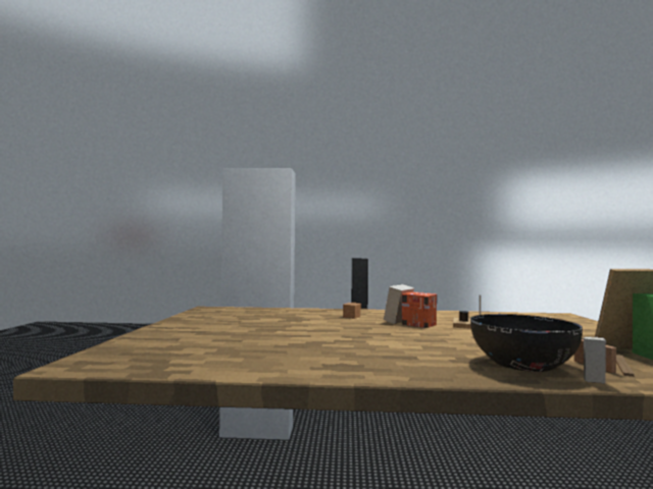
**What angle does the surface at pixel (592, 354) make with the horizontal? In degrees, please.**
90

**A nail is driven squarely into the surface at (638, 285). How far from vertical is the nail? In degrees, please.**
72

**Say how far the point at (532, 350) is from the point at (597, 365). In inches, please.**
3

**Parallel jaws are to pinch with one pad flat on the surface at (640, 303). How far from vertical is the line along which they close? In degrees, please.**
90

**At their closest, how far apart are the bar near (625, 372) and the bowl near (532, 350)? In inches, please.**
2

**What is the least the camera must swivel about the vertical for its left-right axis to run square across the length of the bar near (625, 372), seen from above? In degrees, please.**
29

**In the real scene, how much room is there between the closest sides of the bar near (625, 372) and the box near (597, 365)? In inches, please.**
2

